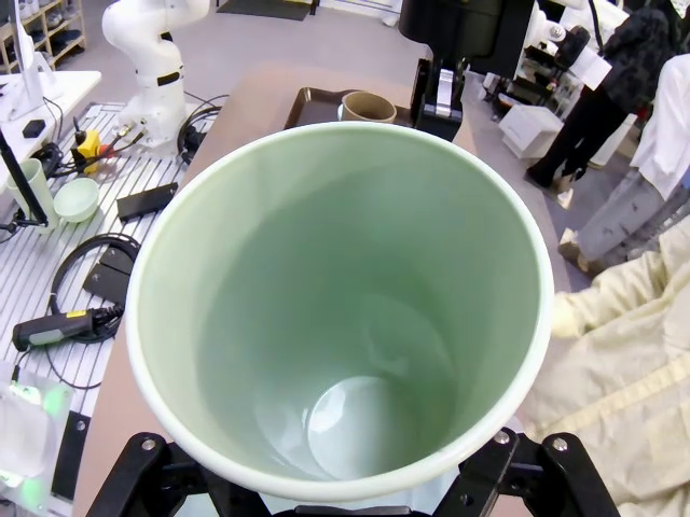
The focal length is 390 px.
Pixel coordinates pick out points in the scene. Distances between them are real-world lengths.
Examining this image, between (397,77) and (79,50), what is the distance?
2.853m

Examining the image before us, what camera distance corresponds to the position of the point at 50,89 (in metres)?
0.872

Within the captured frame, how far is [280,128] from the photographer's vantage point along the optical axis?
776mm

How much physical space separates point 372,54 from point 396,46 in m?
0.392

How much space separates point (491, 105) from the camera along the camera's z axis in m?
2.887

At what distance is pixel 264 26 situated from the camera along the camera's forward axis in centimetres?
305.8

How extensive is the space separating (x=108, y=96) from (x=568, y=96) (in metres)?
3.585

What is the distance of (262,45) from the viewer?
2.789 m

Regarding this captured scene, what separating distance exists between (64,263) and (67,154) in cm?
32.4

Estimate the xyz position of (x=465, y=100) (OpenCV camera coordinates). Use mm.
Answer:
(954, -1358, 2838)

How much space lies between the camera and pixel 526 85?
246.6 centimetres

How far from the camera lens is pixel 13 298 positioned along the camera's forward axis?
58.8 centimetres

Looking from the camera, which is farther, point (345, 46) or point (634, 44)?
point (345, 46)

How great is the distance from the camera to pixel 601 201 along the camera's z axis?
247.0cm

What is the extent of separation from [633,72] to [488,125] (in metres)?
1.277

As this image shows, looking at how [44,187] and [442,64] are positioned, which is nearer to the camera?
[442,64]

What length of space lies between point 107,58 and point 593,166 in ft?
13.603

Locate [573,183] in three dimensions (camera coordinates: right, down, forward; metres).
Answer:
(1.668, -0.634, 2.495)

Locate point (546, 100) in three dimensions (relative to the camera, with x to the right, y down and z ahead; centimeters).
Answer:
(157.0, -133.0, 259.4)

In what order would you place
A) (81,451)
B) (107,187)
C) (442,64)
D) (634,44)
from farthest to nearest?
(634,44)
(107,187)
(81,451)
(442,64)

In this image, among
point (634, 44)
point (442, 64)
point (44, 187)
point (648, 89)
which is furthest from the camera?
point (648, 89)

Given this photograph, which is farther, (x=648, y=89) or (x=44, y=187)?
(x=648, y=89)

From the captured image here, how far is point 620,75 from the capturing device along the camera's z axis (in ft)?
5.148
